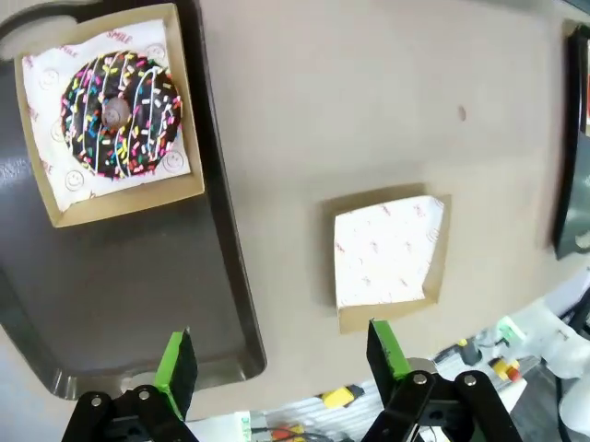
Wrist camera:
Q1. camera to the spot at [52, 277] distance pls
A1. Somewhere near 269 mm.

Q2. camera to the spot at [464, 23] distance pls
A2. Somewhere near 270 mm.

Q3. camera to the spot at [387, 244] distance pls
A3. Somewhere near 351 mm.

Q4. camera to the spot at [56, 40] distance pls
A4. Somewhere near 173 mm.

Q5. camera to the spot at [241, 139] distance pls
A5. Somewhere near 269 mm.

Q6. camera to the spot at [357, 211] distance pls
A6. Somewhere near 321 mm.

